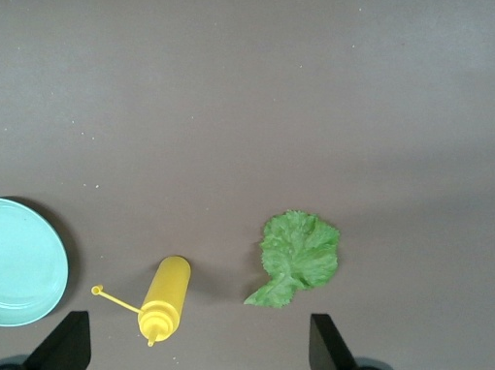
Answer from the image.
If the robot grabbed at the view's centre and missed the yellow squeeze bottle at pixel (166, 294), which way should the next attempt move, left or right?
left

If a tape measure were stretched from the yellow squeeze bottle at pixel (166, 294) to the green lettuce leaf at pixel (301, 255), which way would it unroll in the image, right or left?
right

